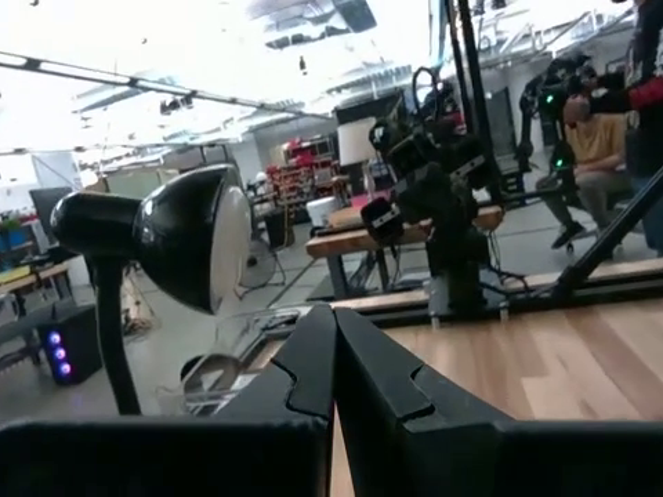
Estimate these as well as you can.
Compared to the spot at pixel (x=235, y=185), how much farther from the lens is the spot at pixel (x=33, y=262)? Around 3.10m.
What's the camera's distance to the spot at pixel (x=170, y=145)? Around 5.37m.
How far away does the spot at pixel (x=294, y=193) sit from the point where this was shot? Around 5.67m.
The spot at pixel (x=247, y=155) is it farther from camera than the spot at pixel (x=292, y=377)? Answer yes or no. Yes.
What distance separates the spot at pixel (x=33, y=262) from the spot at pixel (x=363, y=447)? Around 4.19m.
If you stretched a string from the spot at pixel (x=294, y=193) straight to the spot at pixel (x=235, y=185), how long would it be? Around 5.34m.
